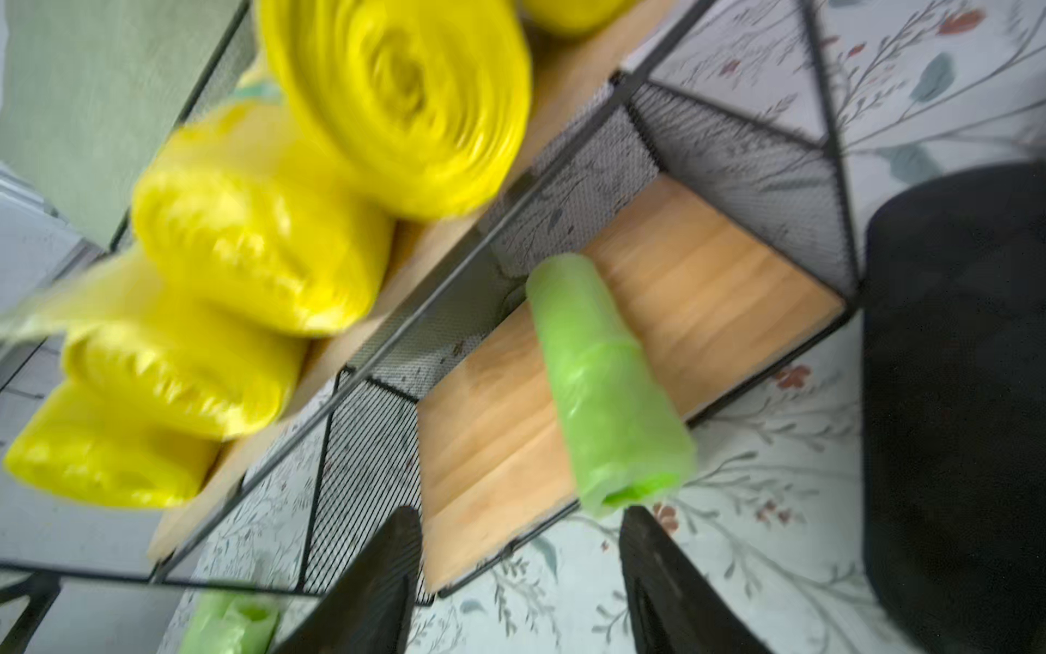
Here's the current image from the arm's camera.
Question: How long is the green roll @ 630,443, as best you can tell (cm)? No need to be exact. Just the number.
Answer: 14

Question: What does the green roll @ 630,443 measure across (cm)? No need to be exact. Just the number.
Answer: 5

